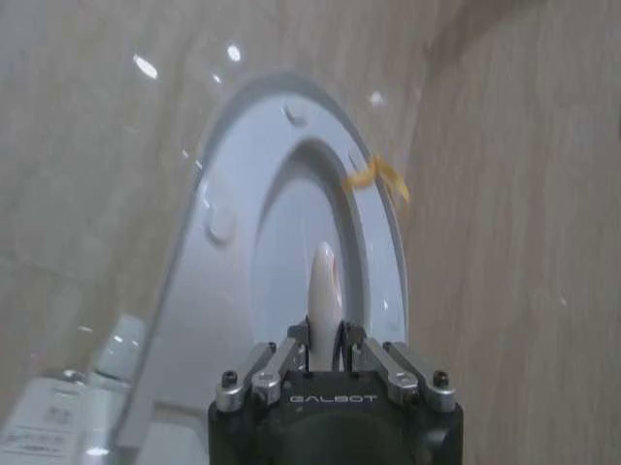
Operator: Distance from camera: which is greater, pixel (169, 369) or pixel (510, 78)?
Robot: pixel (510, 78)
Operator: how far away is pixel (542, 357) from the camera in this shot
Measure in inches.
Robot: 24.1 in
Operator: Distance, pixel (510, 78) to pixel (375, 288) in inches?
Robot: 26.7 in
